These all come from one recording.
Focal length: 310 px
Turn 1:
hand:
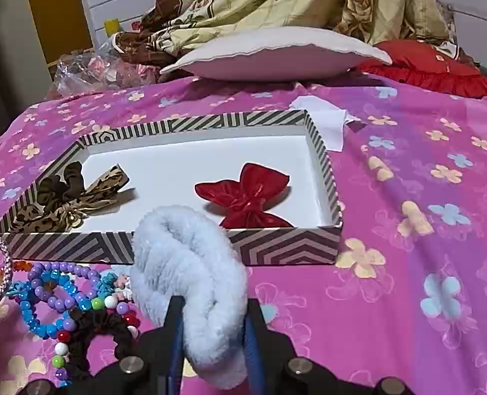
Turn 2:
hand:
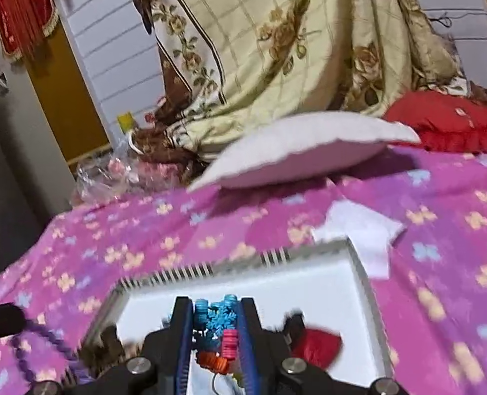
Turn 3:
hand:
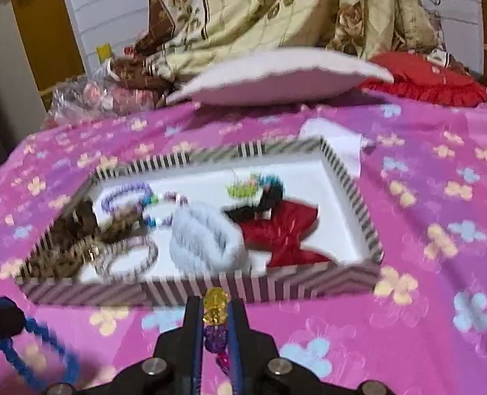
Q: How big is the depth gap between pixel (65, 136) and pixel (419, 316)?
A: 589 mm
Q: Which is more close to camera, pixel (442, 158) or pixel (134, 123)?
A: pixel (442, 158)
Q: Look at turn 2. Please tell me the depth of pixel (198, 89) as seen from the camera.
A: 1056 mm
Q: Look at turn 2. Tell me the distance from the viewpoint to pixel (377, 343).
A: 227 mm
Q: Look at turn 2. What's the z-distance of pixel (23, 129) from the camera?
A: 1414 mm
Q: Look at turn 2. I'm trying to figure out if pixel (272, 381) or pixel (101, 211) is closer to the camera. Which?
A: pixel (272, 381)
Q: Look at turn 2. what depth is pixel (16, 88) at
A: 1310 mm
